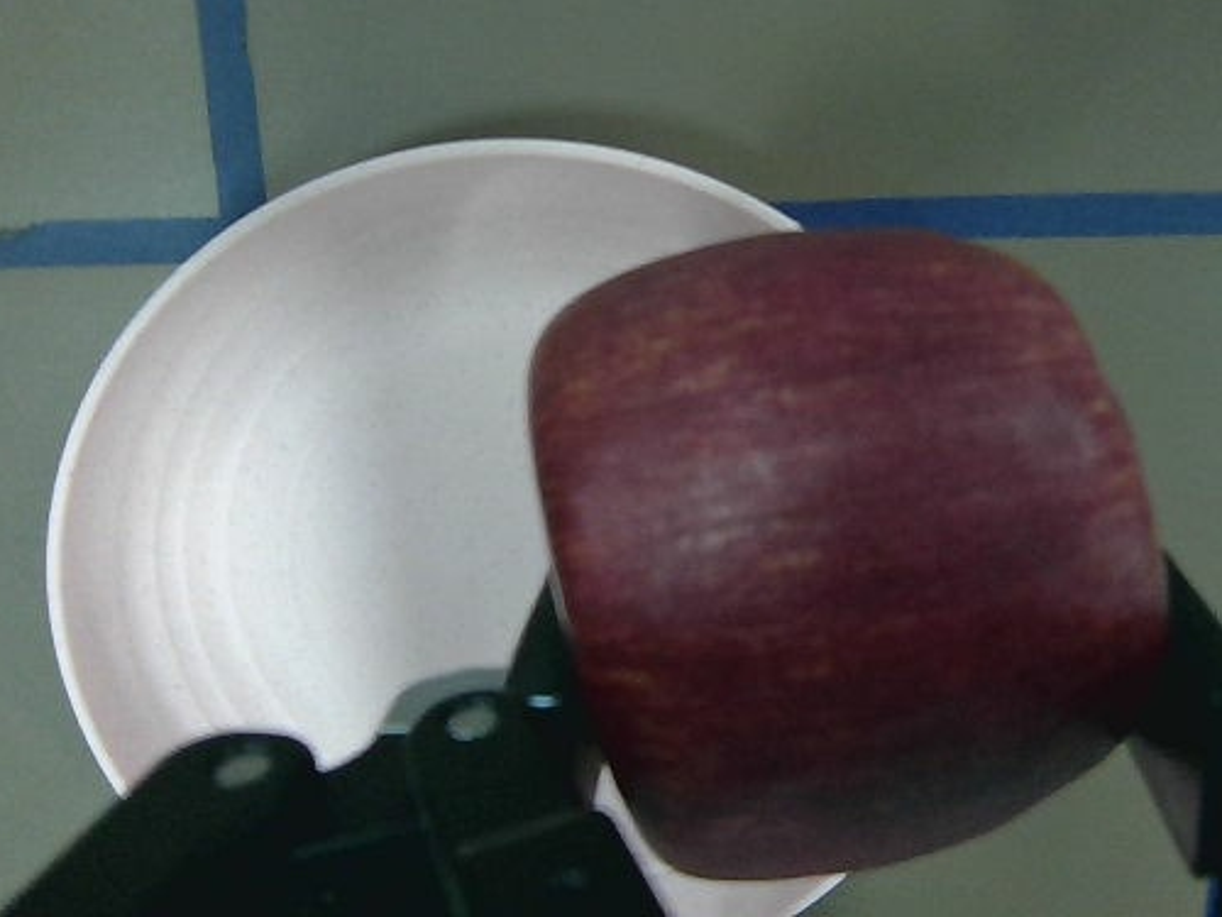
Judging by the image, how wide do you think the dark red apple is, in meters? Answer in JSON.
Answer: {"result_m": 0.065}
